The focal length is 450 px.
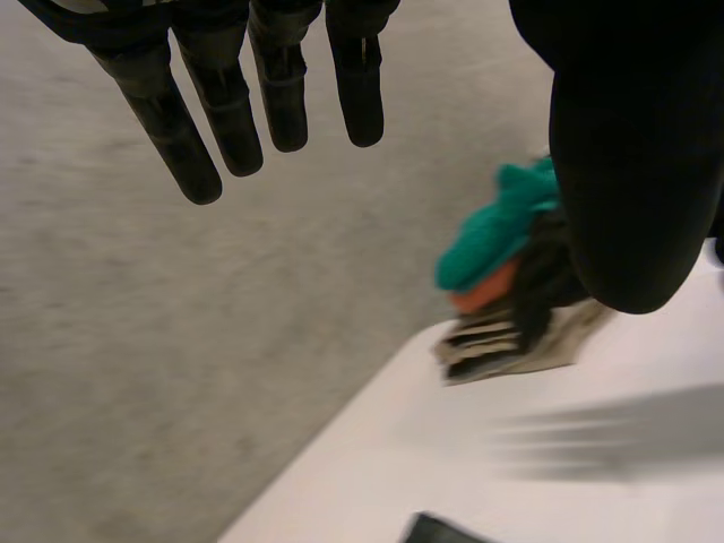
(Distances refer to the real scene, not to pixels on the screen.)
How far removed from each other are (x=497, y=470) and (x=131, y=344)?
49.5cm

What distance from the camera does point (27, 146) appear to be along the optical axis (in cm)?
60.7

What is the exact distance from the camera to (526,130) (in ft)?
5.444

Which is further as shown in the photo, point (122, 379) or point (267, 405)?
point (267, 405)

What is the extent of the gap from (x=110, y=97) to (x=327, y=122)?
1.449ft

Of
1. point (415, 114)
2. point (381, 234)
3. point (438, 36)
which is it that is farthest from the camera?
point (438, 36)

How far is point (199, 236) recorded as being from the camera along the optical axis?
28.42 inches

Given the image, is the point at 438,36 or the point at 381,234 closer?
the point at 381,234

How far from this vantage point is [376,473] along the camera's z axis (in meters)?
0.506

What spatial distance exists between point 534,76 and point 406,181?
1.175 metres

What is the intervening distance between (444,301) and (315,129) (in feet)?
1.604

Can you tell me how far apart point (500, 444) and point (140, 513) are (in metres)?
0.455

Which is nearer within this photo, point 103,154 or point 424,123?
point 103,154

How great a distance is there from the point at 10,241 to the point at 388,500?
55.8cm

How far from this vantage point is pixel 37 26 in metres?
0.669

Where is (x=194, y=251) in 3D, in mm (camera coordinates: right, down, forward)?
(-270, -38, 709)

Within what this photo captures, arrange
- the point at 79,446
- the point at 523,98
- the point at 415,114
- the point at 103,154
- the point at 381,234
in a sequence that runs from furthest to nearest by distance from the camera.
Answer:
the point at 523,98 → the point at 415,114 → the point at 381,234 → the point at 103,154 → the point at 79,446

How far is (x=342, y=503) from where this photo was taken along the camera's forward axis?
0.487 m

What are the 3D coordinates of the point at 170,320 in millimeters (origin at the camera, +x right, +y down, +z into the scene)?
(-284, 67, 651)

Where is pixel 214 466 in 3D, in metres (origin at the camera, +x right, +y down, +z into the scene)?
(-0.211, 0.271, 0.626)

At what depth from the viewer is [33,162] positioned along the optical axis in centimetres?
60.5

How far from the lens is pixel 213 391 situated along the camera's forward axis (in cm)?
65.7

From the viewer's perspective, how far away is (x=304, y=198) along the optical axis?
2.907 feet
